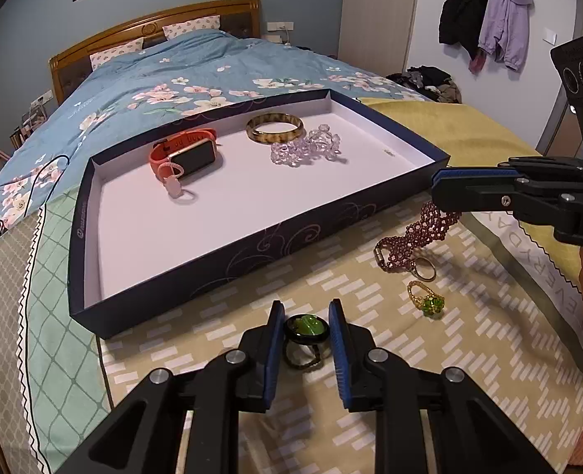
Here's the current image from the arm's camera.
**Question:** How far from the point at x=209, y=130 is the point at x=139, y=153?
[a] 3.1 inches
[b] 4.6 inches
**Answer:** [a] 3.1 inches

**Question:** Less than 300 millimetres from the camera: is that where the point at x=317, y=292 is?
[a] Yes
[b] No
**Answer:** [a] Yes

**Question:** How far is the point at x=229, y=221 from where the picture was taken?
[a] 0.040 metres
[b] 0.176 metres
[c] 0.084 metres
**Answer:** [b] 0.176 metres

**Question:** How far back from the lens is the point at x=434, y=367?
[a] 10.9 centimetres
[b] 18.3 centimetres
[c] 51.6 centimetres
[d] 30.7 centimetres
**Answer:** [a] 10.9 centimetres

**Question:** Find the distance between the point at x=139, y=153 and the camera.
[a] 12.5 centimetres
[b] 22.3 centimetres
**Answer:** [b] 22.3 centimetres

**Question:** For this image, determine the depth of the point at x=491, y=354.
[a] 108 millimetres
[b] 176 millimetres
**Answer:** [a] 108 millimetres

